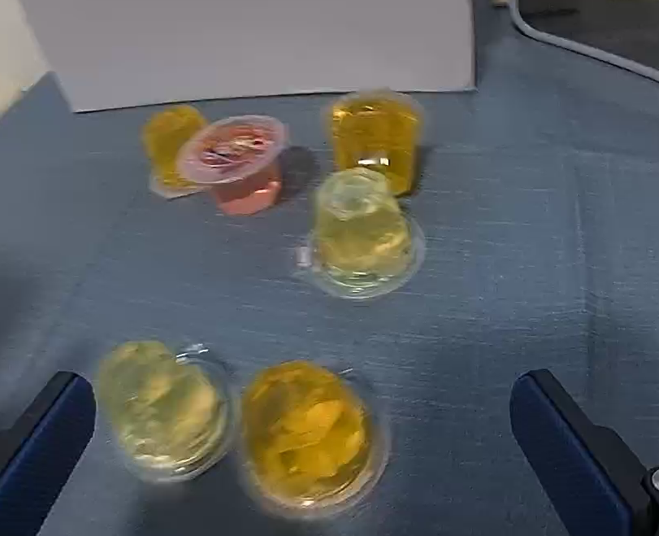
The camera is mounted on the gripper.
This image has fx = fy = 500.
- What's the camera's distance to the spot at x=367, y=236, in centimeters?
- About 17.1 cm from the camera.
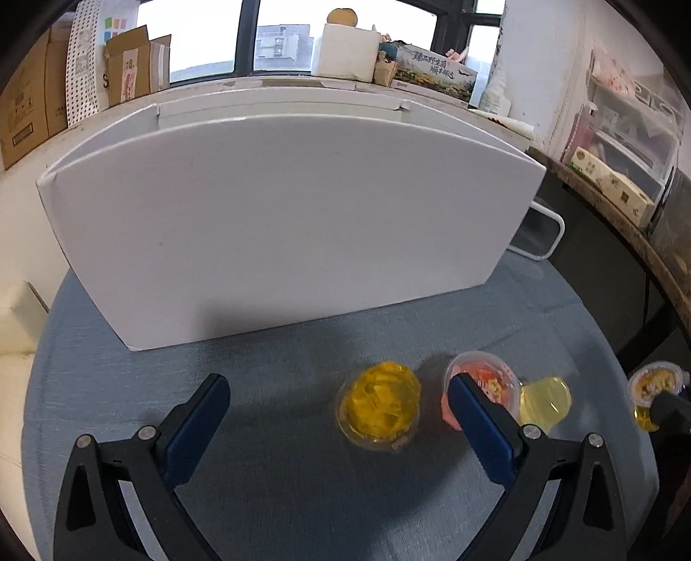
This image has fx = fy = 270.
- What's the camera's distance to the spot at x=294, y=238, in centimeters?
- About 11.2 cm from the camera.
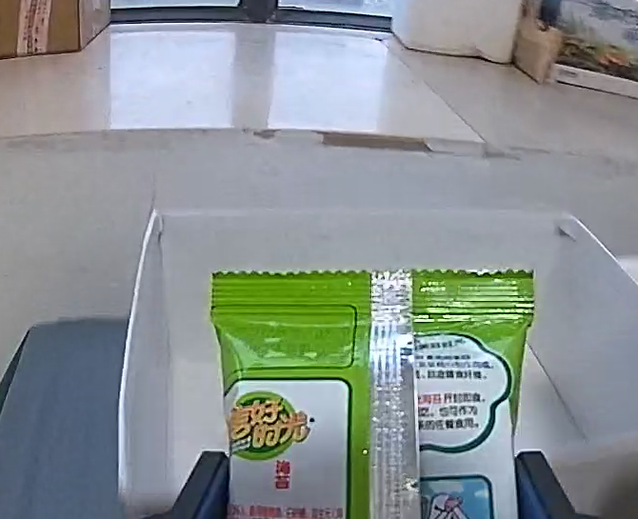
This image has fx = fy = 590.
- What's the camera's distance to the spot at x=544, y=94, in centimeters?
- About 68.6 cm from the camera.
